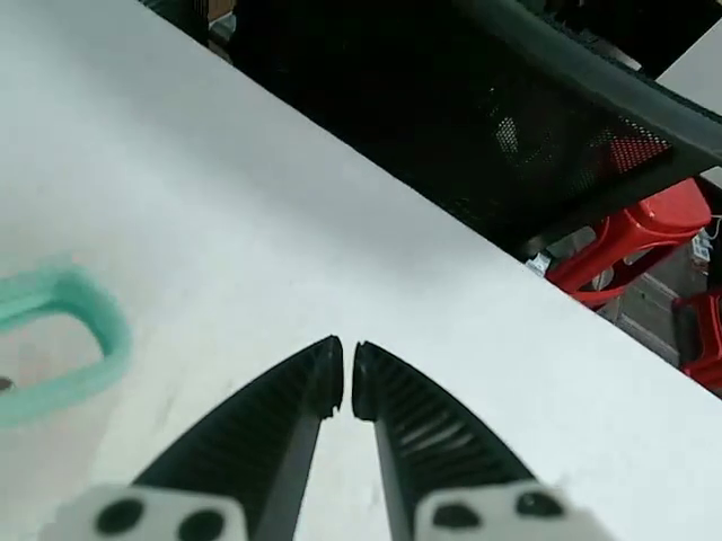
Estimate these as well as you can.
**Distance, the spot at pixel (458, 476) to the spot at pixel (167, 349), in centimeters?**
30.3 cm

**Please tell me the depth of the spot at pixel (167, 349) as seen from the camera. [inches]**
13.7 in

